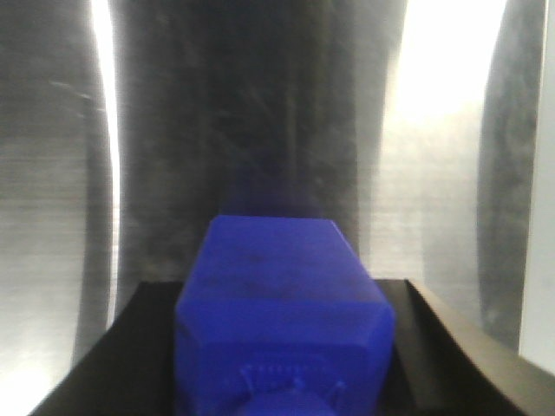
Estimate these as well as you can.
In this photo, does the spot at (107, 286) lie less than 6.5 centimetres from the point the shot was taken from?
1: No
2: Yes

1

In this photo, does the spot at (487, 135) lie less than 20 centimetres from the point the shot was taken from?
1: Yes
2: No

1

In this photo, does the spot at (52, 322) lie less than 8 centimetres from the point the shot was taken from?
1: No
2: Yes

1

